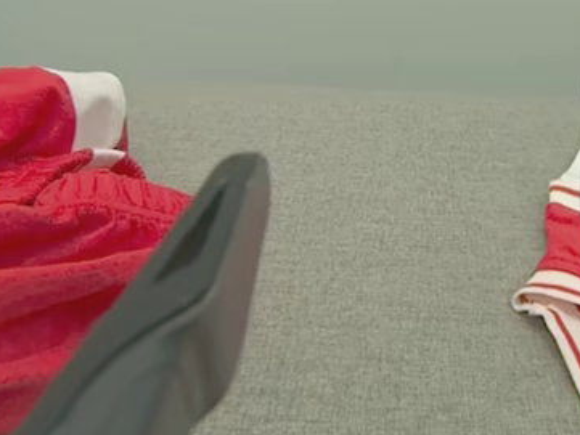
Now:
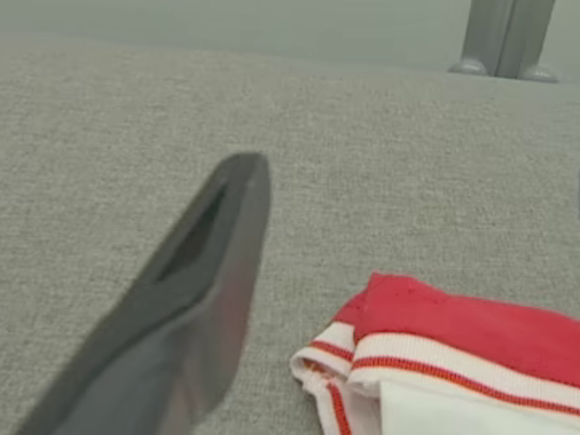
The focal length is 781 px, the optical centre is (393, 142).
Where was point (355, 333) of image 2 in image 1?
[566, 265]
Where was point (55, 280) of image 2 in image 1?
[338, 241]
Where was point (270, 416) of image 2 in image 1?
[512, 322]
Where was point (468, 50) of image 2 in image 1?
out of view
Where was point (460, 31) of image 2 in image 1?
out of view
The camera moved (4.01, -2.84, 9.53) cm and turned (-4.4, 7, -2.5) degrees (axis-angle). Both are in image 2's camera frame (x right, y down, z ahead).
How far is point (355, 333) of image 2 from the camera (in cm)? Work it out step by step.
In image 1: (566, 265)
Lens distortion: small
Without the rotation = (566, 265) rotated by (4.4, -7, 2.5) degrees = (463, 208)
Disparity in y = 208 - 333 = -125 px
Pixels from centre = 208 - 142 = 66 px
Depth = (focal length * move down - pixels from centre * move ahead) / disparity = (781 * (-2.84) - 66 * 9.53) / (-125) = (-2218.04 - 628.98) / (-125) = -2847.02 / (-125) = 22.8 cm
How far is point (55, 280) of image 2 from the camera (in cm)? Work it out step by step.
In image 1: (338, 241)
Lens distortion: small
Without the rotation = (338, 241) rotated by (4.4, -7, 2.5) degrees = (238, 177)
Disparity in x = 238 - 55 = 183 px
Pixels from centre = 238 - 393 = -155 px
Depth = (focal length * move right - pixels from centre * move ahead) / disparity = (781 * 4.01 - (-155) * 9.53) / 183 = (3131.81 - (-1477.15)) / 183 = 4608.96 / 183 = 25.2 cm
